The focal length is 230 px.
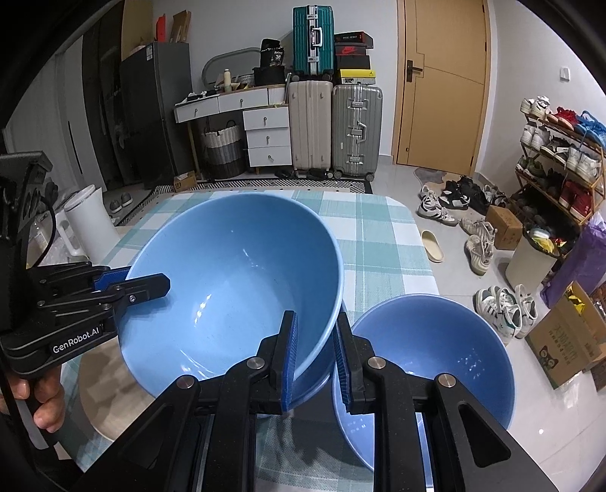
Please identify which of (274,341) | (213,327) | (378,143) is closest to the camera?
(274,341)

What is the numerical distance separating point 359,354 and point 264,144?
210.9cm

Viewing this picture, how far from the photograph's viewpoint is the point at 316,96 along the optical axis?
4.835 feet

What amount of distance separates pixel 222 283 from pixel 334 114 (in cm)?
184.4

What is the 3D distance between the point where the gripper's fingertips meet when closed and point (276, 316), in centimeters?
8.7

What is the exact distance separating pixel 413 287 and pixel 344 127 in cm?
171.0

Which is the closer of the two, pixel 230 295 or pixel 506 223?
pixel 230 295

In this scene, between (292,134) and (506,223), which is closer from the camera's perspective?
(506,223)

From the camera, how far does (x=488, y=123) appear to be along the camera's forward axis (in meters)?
1.707

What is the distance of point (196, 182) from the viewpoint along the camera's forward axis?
1975 mm

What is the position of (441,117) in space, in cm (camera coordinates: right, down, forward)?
(144.0, -160.8, 194.2)

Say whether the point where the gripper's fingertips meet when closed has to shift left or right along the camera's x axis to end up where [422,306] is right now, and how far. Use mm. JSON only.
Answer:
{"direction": "right", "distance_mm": 115}

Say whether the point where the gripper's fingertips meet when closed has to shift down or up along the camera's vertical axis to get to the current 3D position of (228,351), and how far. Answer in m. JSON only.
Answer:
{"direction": "down", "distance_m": 0.045}

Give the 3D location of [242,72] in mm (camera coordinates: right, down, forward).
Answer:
(-704, -1841, 1632)

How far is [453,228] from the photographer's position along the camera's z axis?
4.560ft

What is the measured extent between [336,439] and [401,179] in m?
2.190

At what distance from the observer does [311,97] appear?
58.57 inches

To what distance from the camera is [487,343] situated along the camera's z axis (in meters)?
0.188

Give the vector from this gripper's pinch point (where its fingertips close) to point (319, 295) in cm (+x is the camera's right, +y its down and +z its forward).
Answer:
(0.3, -1.1, 3.8)

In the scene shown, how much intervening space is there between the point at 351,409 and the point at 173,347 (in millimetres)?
173

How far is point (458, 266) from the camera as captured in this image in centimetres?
111.5

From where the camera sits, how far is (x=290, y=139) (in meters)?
1.793

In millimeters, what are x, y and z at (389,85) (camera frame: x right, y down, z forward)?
(779, -1811, 1793)

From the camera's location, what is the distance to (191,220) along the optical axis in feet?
0.667

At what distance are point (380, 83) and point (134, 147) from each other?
2740 mm

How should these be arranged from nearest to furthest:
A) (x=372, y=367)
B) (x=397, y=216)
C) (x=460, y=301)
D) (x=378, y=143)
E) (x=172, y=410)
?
(x=172, y=410) < (x=372, y=367) < (x=397, y=216) < (x=460, y=301) < (x=378, y=143)

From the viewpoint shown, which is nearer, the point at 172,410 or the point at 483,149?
the point at 172,410
